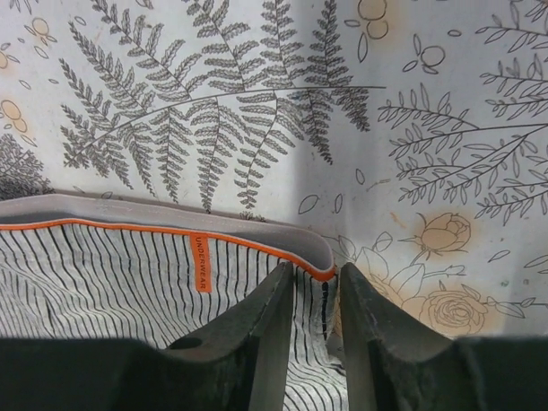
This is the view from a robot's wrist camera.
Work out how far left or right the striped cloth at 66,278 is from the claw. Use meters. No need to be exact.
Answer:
0.15 m left, roughly.
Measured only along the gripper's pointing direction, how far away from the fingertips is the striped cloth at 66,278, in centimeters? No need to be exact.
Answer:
4 cm in the pointing direction.
